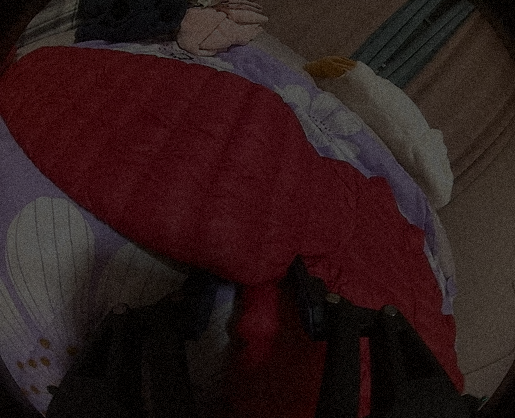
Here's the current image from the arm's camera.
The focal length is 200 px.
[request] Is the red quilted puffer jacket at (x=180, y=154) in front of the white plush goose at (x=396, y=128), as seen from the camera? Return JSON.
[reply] {"estimate": true}
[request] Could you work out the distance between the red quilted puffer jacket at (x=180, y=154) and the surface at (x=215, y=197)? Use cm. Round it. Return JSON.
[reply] {"estimate_cm": 3}
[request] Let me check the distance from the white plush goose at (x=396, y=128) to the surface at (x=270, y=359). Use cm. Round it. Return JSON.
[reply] {"estimate_cm": 55}
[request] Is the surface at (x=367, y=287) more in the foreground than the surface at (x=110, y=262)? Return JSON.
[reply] {"estimate": false}
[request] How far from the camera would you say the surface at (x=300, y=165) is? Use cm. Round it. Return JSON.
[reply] {"estimate_cm": 13}
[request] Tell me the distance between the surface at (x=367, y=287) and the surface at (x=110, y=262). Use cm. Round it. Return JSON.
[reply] {"estimate_cm": 16}
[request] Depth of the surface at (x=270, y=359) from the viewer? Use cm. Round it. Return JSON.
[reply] {"estimate_cm": 7}
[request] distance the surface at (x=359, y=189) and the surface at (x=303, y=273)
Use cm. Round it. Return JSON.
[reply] {"estimate_cm": 15}
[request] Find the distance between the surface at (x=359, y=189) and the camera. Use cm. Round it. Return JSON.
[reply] {"estimate_cm": 20}
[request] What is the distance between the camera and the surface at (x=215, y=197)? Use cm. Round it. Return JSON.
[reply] {"estimate_cm": 8}
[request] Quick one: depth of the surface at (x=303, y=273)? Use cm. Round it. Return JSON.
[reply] {"estimate_cm": 9}
